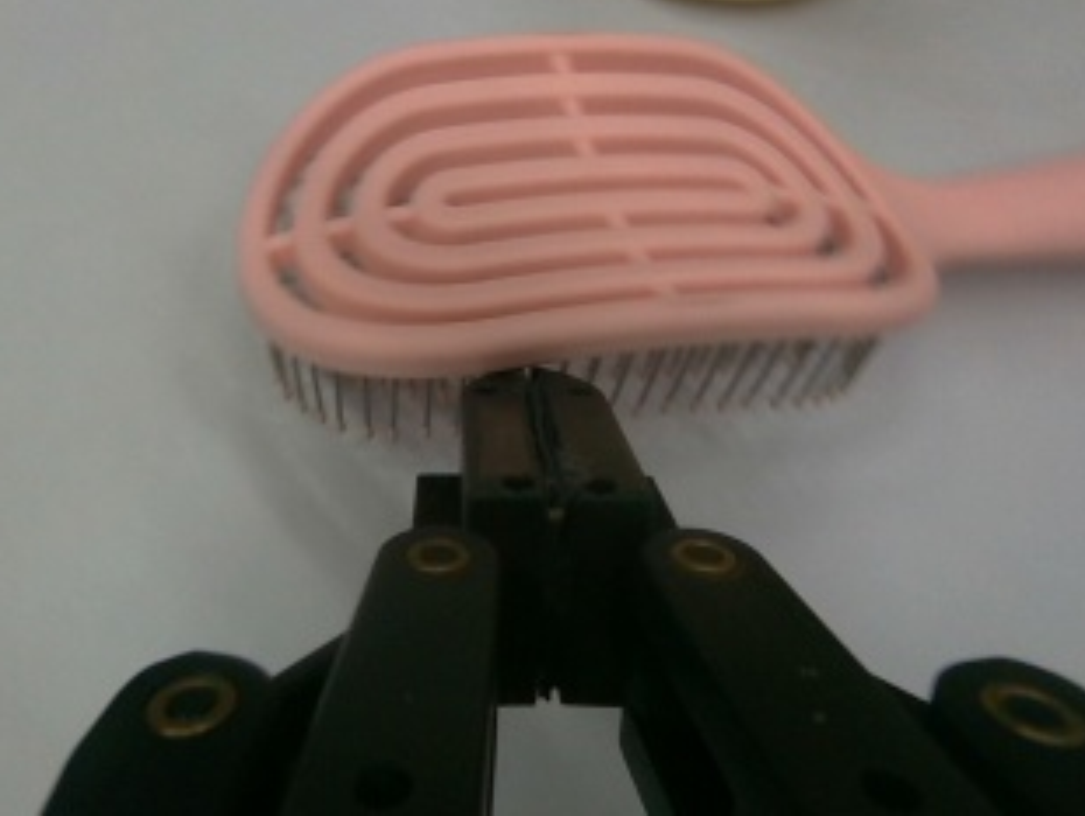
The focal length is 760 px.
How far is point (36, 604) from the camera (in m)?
0.119
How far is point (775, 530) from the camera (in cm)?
13.6
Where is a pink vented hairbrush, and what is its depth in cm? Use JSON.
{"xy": [579, 201], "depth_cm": 10.3}
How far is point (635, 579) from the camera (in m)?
0.073
